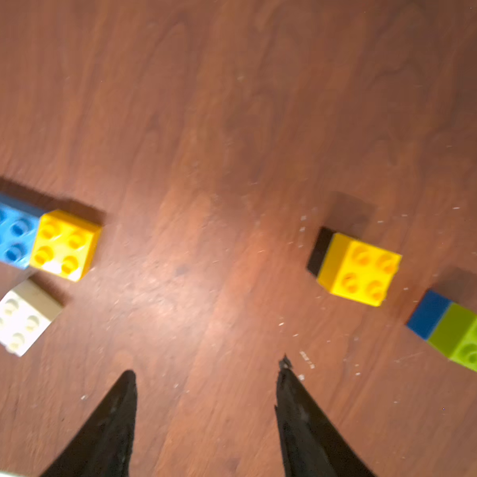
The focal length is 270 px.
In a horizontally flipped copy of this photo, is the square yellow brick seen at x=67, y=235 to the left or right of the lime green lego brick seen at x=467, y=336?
right

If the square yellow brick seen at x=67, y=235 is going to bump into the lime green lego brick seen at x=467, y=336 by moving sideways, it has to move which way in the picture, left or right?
right

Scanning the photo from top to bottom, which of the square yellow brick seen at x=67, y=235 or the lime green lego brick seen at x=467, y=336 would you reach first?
the square yellow brick

